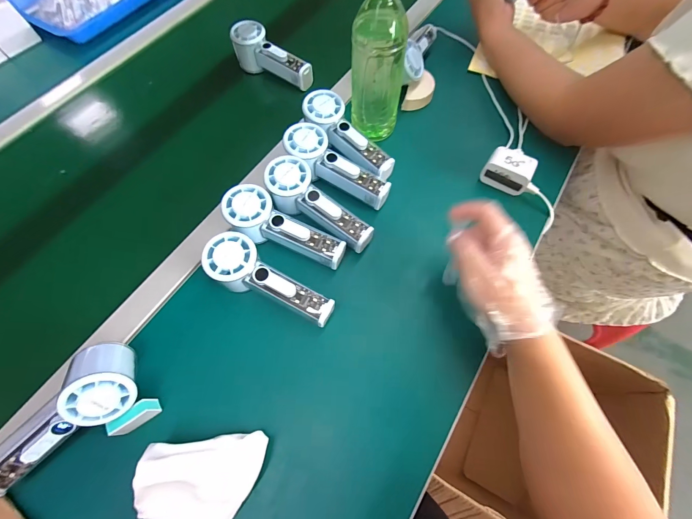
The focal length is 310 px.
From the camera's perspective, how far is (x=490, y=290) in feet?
0.91

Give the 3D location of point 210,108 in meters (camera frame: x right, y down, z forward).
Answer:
(-0.258, -0.286, 0.583)

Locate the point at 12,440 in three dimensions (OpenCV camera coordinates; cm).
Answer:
(-31.4, 17.1, 28.8)

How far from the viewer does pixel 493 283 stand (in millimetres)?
277

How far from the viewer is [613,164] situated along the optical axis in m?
0.50

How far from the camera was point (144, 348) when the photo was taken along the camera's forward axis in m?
0.34

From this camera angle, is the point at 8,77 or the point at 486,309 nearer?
the point at 486,309

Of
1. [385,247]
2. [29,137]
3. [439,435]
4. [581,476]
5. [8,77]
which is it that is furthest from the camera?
[8,77]

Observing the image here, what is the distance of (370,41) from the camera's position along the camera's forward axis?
0.35 metres

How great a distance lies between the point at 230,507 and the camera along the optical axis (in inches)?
11.00

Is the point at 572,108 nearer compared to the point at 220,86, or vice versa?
the point at 572,108

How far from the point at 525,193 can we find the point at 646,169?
17.6cm

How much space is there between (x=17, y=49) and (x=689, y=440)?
6.031ft

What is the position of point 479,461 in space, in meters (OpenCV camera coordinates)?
(0.363, 0.553, 0.840)

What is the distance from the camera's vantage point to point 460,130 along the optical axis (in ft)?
1.58

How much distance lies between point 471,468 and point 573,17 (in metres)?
1.03

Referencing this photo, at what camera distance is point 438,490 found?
0.54 m

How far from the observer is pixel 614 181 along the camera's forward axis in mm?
484

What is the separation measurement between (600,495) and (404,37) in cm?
48.5

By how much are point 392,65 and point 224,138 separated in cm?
38.5

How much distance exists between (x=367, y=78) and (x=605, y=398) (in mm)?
803

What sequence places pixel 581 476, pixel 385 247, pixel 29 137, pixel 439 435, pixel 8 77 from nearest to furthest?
pixel 581 476
pixel 439 435
pixel 385 247
pixel 29 137
pixel 8 77
